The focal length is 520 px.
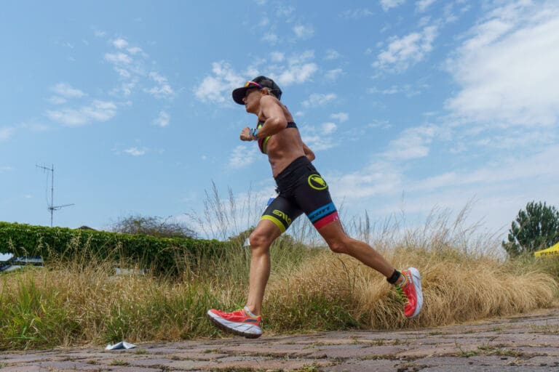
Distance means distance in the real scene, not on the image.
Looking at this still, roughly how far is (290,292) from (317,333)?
0.75 metres

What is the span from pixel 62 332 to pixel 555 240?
20.3 m

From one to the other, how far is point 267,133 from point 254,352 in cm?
153

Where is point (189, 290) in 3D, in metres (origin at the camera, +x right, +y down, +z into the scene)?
(-0.80, 0.93, 4.64)

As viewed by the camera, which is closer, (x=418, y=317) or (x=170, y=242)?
(x=418, y=317)

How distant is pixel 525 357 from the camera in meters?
2.12

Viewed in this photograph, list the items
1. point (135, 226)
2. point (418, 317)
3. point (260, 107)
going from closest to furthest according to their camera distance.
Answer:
point (260, 107) → point (418, 317) → point (135, 226)

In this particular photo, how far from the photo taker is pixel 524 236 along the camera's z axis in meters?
20.6

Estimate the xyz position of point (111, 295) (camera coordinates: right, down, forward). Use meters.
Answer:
(-1.58, 1.03, 4.92)

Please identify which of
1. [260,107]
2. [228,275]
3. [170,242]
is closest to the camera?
[260,107]

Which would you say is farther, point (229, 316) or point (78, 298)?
point (78, 298)

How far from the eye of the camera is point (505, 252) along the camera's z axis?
336 inches

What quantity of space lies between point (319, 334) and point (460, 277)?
2.37 m

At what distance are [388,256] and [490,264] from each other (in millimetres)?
2657

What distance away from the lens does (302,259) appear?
695 cm

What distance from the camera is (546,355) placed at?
84.1 inches

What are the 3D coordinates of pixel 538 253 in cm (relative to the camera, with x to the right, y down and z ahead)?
(536, 141, 1079)

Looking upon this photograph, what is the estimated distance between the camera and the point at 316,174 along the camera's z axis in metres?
3.77

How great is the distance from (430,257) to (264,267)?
135 inches

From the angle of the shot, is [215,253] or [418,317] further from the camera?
[215,253]

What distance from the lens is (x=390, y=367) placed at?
6.92ft

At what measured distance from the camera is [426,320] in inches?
196

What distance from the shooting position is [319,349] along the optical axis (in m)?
2.76
